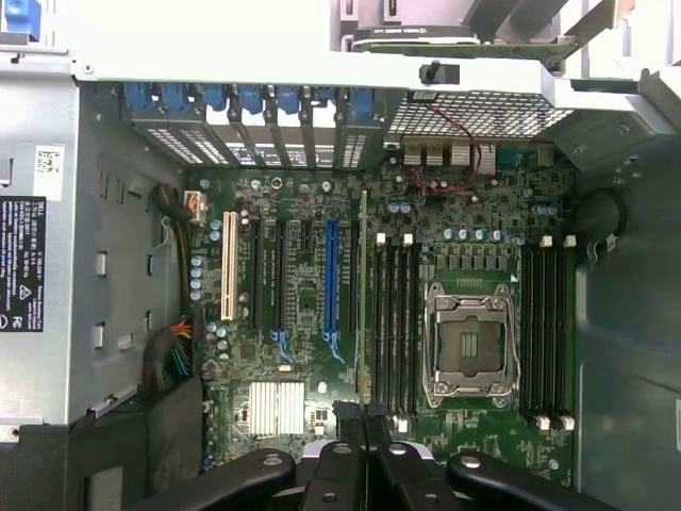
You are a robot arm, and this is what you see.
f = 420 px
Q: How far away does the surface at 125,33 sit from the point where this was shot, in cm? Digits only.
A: 36.4
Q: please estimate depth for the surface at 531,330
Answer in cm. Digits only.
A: 34.8
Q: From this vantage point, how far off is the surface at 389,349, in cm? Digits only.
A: 34.4
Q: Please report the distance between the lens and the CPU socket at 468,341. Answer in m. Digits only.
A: 0.345
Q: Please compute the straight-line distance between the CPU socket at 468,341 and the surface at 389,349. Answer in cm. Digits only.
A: 6.6
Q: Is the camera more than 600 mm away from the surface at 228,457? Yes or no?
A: No
